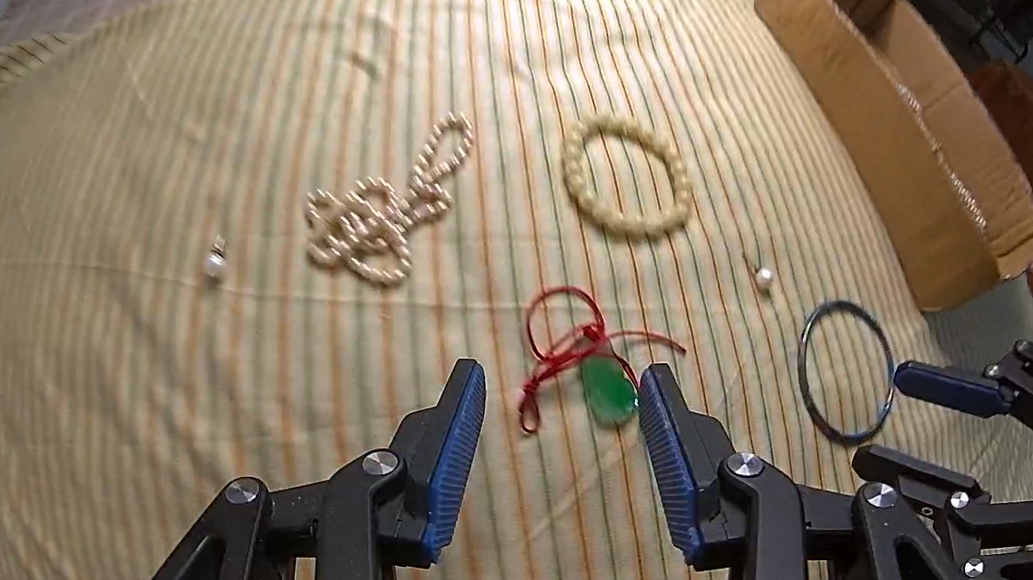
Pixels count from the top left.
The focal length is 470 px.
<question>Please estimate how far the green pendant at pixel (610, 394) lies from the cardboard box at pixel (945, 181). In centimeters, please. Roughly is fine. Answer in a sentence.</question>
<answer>As the crow flies, the green pendant at pixel (610, 394) to the cardboard box at pixel (945, 181) is 21 centimeters.</answer>
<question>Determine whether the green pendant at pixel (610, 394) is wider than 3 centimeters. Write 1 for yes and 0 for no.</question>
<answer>0</answer>
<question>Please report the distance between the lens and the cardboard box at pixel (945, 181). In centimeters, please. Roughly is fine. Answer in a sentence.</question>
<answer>The distance from the camera to the cardboard box at pixel (945, 181) is 18 centimeters.</answer>
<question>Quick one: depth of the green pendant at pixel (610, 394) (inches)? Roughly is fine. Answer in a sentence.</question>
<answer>Measured from the camera, the green pendant at pixel (610, 394) is 6 inches away.</answer>
